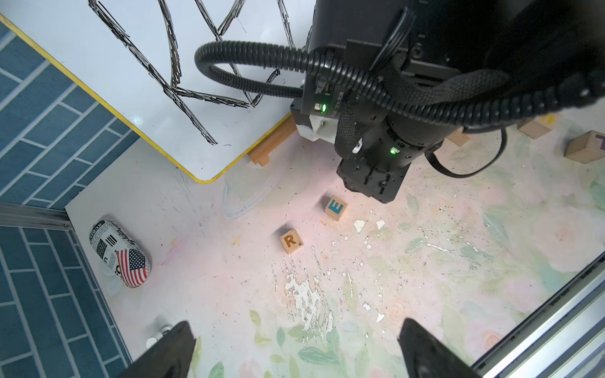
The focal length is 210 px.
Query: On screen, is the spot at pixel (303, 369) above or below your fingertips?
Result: below
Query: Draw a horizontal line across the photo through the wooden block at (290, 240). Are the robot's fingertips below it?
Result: yes
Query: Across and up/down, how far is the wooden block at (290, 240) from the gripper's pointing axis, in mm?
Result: left: 8 and down: 129
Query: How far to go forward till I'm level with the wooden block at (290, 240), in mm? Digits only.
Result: 229
